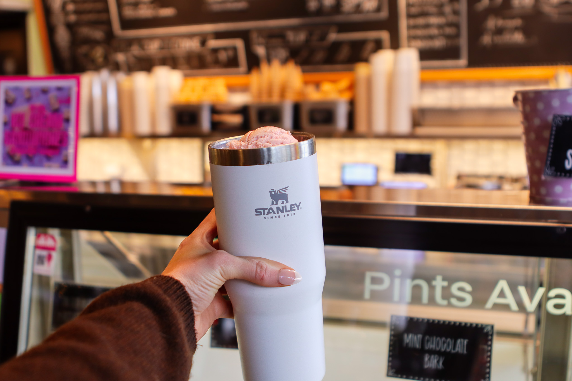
**Question:** How far do you reckon the ribbed sweater cuff located at (179,304) is from point (42,209)? Reply in plain English.
**Answer:** As the crow flies, the ribbed sweater cuff located at (179,304) to point (42,209) is 0.401 metres.

**Question:** From the camera, how far is the ribbed sweater cuff? Reply in plain English.
**Answer:** From the viewpoint of this photo, the ribbed sweater cuff is 0.626 metres away.

**Question:** how far is it the stainless steel rim of tumbler located at (262,153) to the pink ice cream scoop located at (263,139)
Reply in plain English.
**Answer:** The distance separating the stainless steel rim of tumbler located at (262,153) and the pink ice cream scoop located at (263,139) is roughly 0.040 metres.

